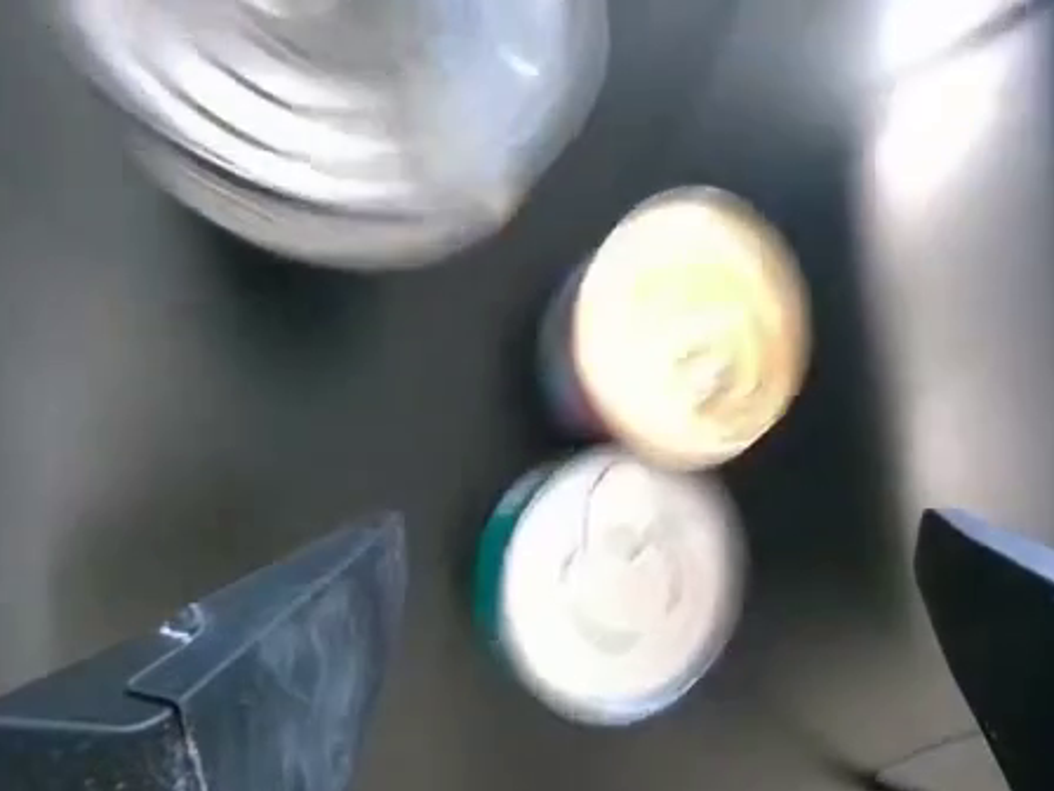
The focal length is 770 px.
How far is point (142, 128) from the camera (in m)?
0.103
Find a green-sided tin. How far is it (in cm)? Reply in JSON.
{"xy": [610, 587], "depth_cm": 25.3}
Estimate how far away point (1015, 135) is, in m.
0.414
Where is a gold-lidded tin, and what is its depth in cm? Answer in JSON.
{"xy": [688, 330], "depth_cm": 25.9}
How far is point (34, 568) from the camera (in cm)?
20.8
